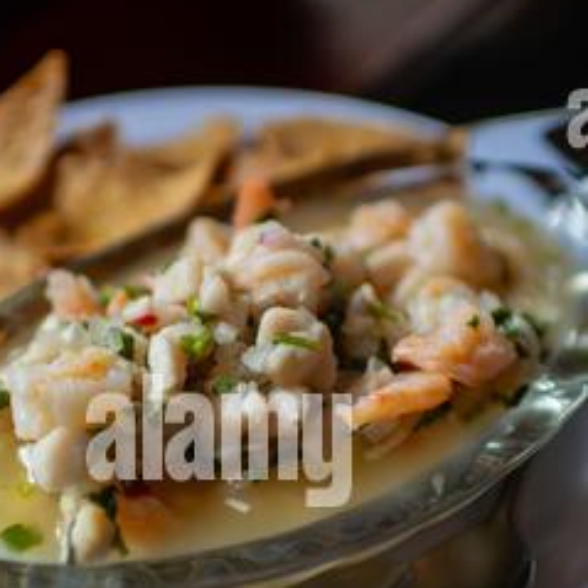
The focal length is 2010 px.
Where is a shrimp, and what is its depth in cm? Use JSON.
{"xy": [458, 348], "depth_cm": 49.8}
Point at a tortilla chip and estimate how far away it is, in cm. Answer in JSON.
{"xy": [325, 148], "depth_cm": 60.8}
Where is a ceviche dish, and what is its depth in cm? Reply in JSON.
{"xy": [249, 343], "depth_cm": 50.4}
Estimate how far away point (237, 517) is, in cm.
47.9
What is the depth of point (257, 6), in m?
0.748
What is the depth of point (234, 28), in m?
0.734
